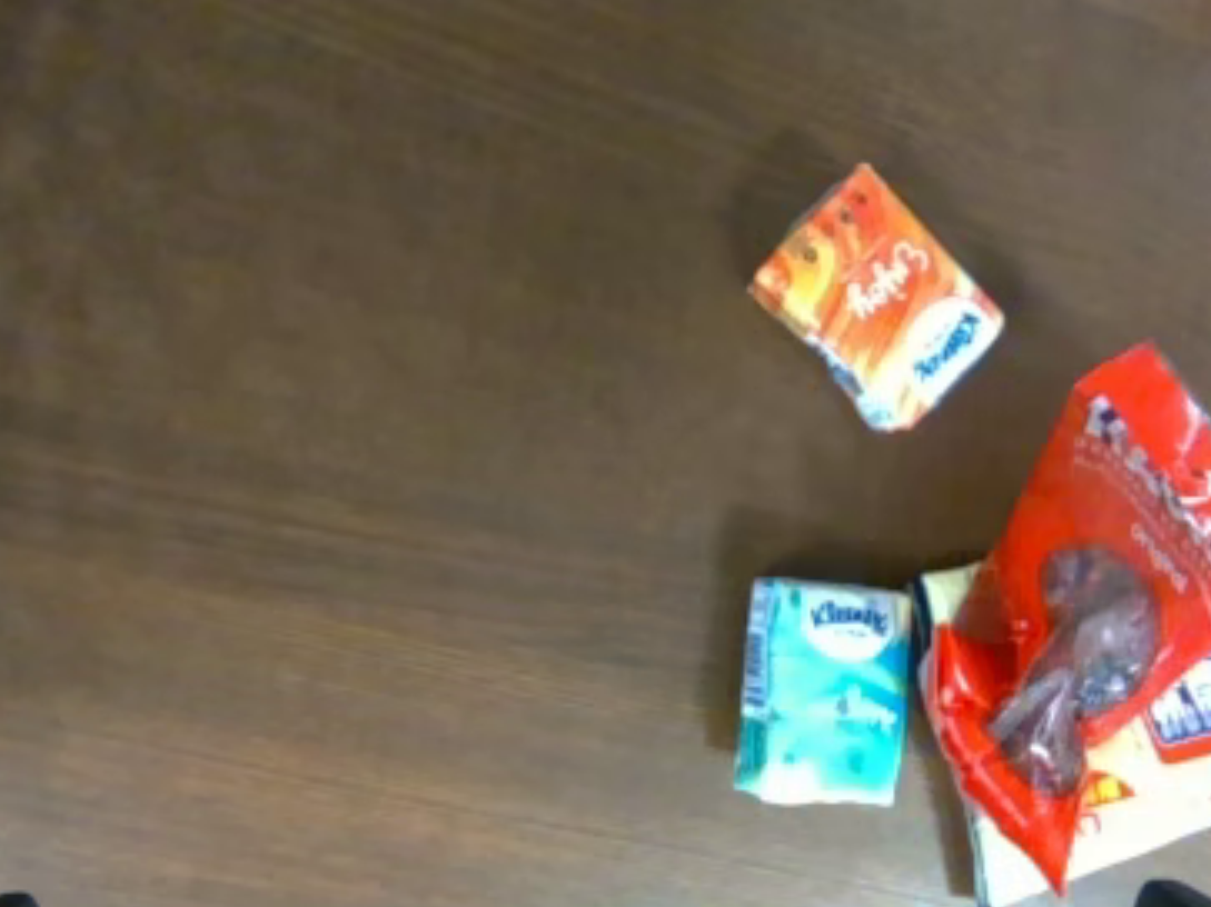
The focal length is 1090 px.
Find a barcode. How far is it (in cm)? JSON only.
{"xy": [762, 595], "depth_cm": 37.4}
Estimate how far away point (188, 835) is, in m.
0.361
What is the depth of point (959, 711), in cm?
34.6
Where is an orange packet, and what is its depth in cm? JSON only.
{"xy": [865, 285], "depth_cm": 35.7}
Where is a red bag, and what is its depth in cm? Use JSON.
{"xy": [1139, 558], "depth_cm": 35.0}
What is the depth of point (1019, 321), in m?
0.401
